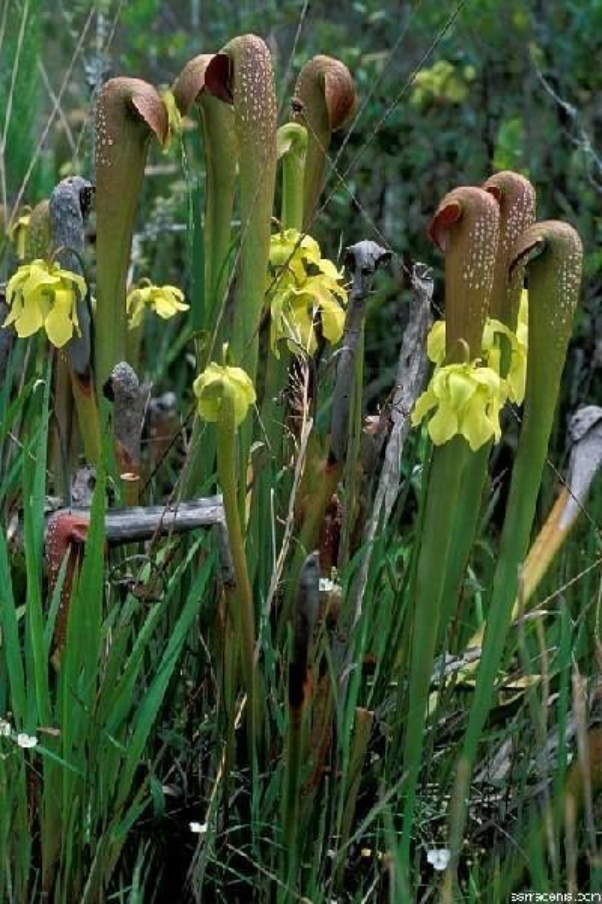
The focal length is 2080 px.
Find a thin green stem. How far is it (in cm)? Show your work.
Pixel: (238, 555)
Opposite edges: (226, 386), (253, 748)
Size in the image = √((253 - 226)² + (748 - 386)²) = 363 px
True size ≈ 21.1 cm
Depth = focal length · true size / size in the image = 2080 · 21.1 / 363 = 120.9 cm
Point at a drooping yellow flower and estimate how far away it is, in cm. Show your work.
Pixel: (303, 293)
Opposite edges: (294, 229), (312, 353)
Size in the image = √((312 - 294)² + (353 - 229)²) = 125 px
True size ≈ 7.8 cm
Depth = focal length · true size / size in the image = 2080 · 7.8 / 125 = 129.8 cm
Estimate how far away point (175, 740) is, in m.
1.296
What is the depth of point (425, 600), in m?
1.215
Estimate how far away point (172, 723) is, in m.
1.334
